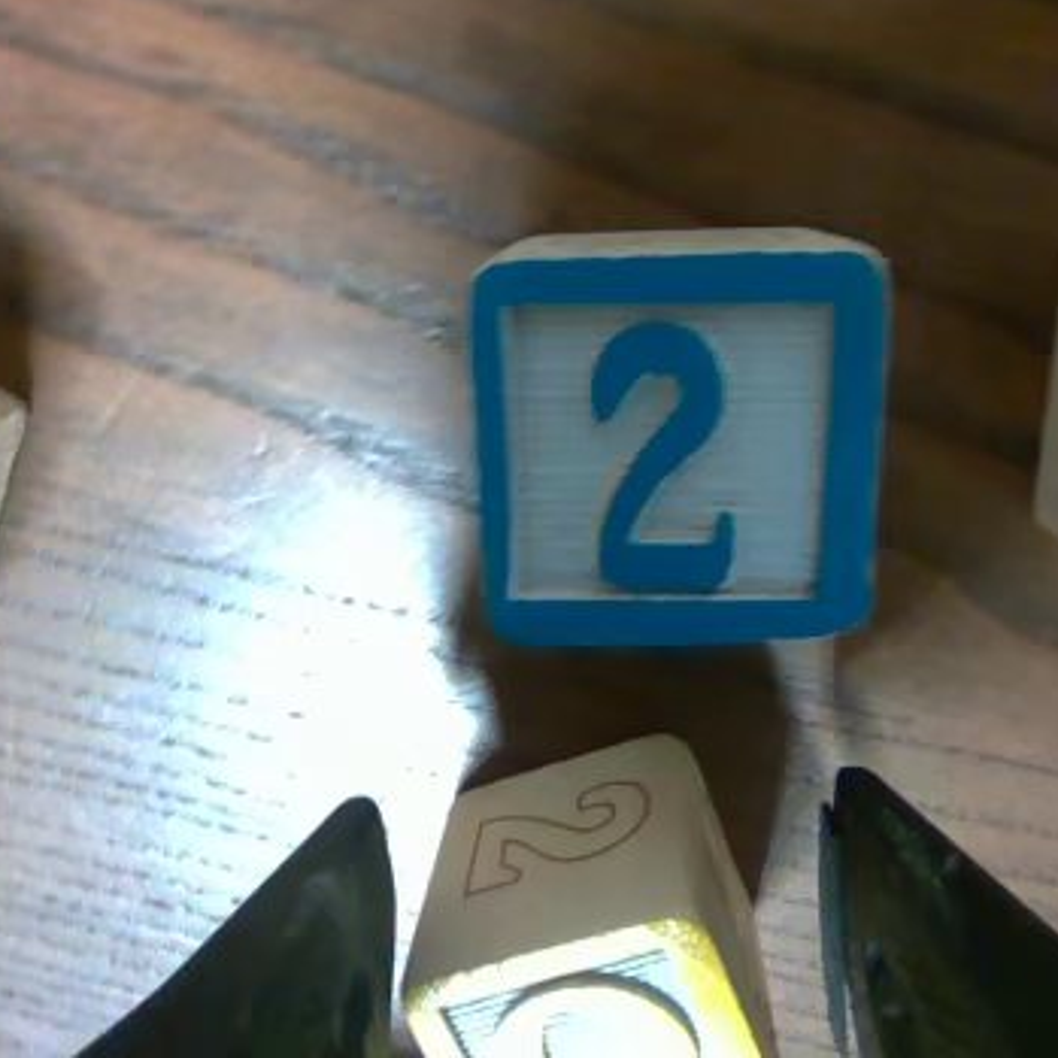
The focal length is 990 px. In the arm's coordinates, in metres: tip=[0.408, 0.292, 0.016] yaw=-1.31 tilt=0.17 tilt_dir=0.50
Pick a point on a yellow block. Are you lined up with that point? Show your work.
Yellow block: pixel (589, 895)
Where the gripper would land: (579, 868)
Offset right in the image ≈ 0.001 m
Offset up in the image ≈ 0.003 m
Image right, in the arm's axes = (cos(yaw), sin(yaw)) = (cos(-1.31), sin(-1.31)) = (0.258, -0.966)
Image up, in the arm's axes = (-sin(yaw), cos(yaw)) = (0.966, 0.258)
Move = offset right · image right + offset up · image up = 0.001 · (0.258, -0.966) + 0.003 · (0.966, 0.258) = (0.003, 0.000) m
Goal = tip + move = (0.408, 0.292) + (0.003, 0.000) = (0.411, 0.292) m
Length of the move = √(0.003² + 0.000²) = 0.003 m
Lined up (within 0.02 m)? 0.003 < 0.02, so yes
